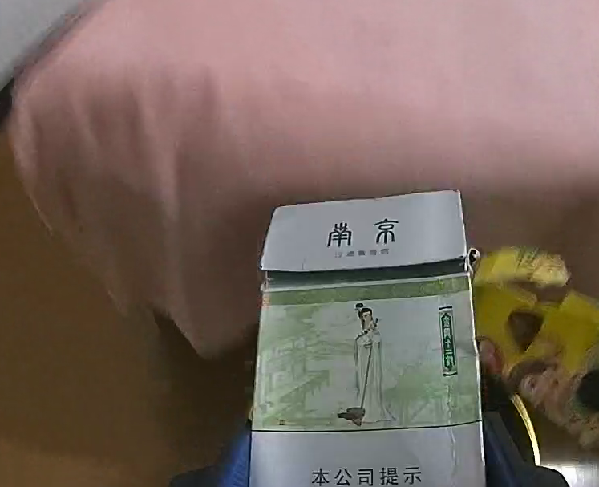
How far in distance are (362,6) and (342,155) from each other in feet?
0.856

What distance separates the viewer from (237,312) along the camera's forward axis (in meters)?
0.448

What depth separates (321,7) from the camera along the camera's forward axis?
1.615ft

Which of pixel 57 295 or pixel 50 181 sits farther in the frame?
pixel 57 295

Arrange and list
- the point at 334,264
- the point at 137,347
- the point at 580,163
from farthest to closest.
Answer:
the point at 137,347 → the point at 580,163 → the point at 334,264

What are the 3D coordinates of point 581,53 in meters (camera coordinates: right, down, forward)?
(0.362, -0.267, 0.544)

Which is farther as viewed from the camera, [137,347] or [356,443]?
[137,347]

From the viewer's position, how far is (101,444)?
584 millimetres

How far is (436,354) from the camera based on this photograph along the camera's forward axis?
0.108 metres

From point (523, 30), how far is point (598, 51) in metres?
0.135

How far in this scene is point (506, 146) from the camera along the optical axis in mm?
347

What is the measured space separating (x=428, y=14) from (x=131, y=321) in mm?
587

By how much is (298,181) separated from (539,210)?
7.58 inches

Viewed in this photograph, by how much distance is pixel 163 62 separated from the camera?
1.255ft

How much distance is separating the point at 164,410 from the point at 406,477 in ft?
1.946

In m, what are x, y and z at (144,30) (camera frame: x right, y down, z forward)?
(-0.150, -0.203, 0.423)

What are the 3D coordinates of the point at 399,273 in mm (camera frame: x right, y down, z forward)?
(25, 8, 122)

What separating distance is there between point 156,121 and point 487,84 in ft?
0.926

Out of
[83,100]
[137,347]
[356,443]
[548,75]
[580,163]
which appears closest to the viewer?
[356,443]

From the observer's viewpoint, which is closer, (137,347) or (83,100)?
(83,100)

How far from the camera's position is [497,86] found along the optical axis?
403mm

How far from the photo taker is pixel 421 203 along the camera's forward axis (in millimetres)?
134

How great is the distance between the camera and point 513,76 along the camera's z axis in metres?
0.427
